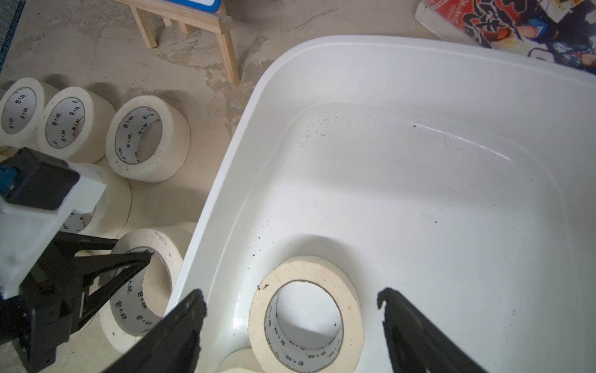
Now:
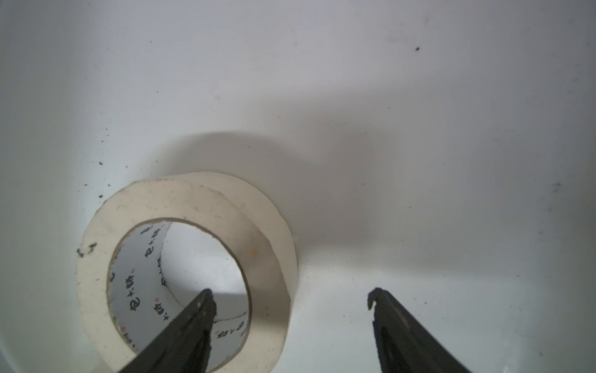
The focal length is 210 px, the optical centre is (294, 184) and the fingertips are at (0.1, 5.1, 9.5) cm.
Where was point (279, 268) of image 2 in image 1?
[360, 321]
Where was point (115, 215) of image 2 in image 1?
[282, 273]
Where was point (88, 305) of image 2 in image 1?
[253, 316]
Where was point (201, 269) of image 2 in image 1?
[300, 312]
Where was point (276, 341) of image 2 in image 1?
[353, 361]
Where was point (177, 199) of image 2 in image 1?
[316, 273]
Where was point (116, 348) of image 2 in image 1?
[261, 345]
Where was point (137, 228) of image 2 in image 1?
[290, 283]
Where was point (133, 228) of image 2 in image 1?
[289, 282]
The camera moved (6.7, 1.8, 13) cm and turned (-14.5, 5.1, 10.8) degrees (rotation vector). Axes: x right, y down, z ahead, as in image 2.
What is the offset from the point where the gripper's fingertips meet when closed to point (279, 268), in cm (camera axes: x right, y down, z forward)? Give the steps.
Match in image 1: (360, 321)
Lens distortion: small
Corrected for the turn = (360, 321) rotated by (14.5, -5.1, -10.8) degrees = (351, 242)
Disparity in x = 351 - 279 = 72 px
Pixels from centre = 351 - 294 = 57 px
Depth = (focal length × move right - pixels from centre × move ahead) / disparity = (210 × 6.7 - 57 × 13) / 72 = (1407 - 741) / 72 = 666 / 72 = 9.2 cm
Right of the camera ≈ -0.7 cm
Down from the camera ≈ 3.5 cm
From the fingertips = (right, down, depth) - fingertips = (-0.7, 3.5, 9.2) - (0.1, 5.1, 9.5) = (-0.8, -1.6, -0.3) cm
Would the fingertips close on that exact spot? maybe
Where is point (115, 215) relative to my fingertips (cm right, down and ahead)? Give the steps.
Match in image 1: (282, 273)
Lens distortion: small
Corrected for the turn = (282, 273) rotated by (14.5, -5.1, -10.8) degrees = (276, 218)
Disparity in x = 276 - 115 = 161 px
Pixels from centre = 276 - 294 = -18 px
Depth = (focal length × move right - pixels from centre × move ahead) / disparity = (210 × 6.7 - (-18) × 13) / 161 = (1407 - (-234)) / 161 = 1641 / 161 = 10.2 cm
Right of the camera = (x - centre x) × depth / focal length = (115 - 294) × 10.2 / 210 = -8.7 cm
Down from the camera = (y - centre y) × depth / focal length = (215 - 184) × 10.2 / 210 = 1.5 cm
From the fingertips = (right, down, depth) - fingertips = (-8.7, 1.5, 10.2) - (0.1, 5.1, 9.5) = (-8.8, -3.6, 0.7) cm
Would the fingertips close on that exact spot? no
